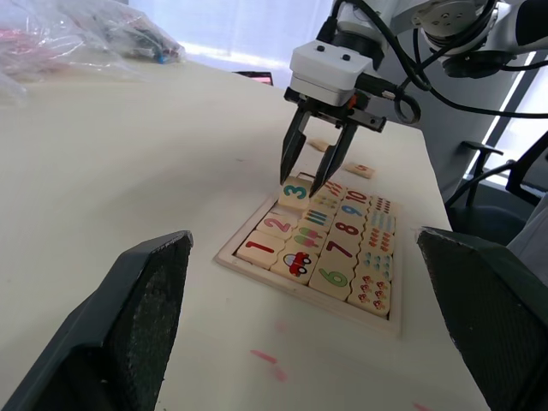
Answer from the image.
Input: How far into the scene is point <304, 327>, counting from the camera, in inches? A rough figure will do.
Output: 8 inches.
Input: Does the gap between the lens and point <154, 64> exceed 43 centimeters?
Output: Yes.
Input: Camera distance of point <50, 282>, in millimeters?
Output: 183 millimeters.
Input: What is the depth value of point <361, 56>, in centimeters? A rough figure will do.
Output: 26 centimeters.
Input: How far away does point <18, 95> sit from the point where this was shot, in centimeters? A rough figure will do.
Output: 38 centimeters.
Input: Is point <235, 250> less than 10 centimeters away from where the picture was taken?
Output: No.
